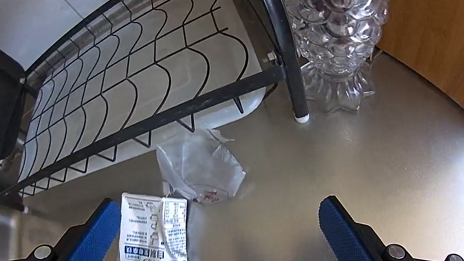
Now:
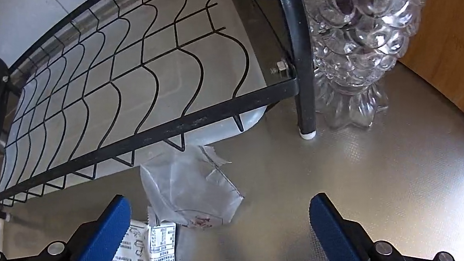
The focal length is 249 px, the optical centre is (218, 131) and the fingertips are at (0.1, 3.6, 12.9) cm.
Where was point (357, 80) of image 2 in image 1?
[339, 67]
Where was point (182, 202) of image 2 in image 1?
[192, 178]
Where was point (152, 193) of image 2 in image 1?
[167, 169]
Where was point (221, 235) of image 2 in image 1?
[227, 209]
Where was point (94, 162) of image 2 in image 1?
[115, 143]
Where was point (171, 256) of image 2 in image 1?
[182, 229]
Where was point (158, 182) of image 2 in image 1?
[172, 160]
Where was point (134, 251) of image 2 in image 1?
[149, 225]
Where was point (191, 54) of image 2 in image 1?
[199, 52]
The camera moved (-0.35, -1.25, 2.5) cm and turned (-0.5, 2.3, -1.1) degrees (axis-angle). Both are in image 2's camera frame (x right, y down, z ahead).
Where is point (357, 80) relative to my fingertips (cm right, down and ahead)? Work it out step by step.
In image 1: (339, 67)
Lens distortion: noticeable, but triangulation still works here
Corrected for the turn = (339, 67) rotated by (0.5, -2.3, 1.1) degrees = (328, 68)
Shift in x = 328 - 357 = -29 px
Pixels from centre = 328 - 218 = 110 px
Depth = (focal length * move right - pixels from centre * move ahead) / shift = (249 * (-0.35) - 110 * 2.5) / (-29) = (-87.15 - 275) / (-29) = -362.15 / (-29) = 12.5 cm
Right of the camera: about 8.0 cm
Down from the camera: about -3.0 cm
From the fingertips = (right, down, depth) - fingertips = (8.0, -3.0, 12.5) - (0.1, 3.6, 12.9) = (7.9, -6.6, -0.4) cm
Between the fingers? no
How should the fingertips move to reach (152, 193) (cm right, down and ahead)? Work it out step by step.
In image 1: (167, 169)
Lens distortion: too large to triangulate
Depth by eye: about 14.2 cm
Right of the camera: about -4.0 cm
Down from the camera: about 3.7 cm
From the fingertips = (right, down, depth) - fingertips = (-4.0, 3.7, 14.2) - (0.1, 3.6, 12.9) = (-4.1, 0.1, 1.3) cm
Between the fingers? maybe
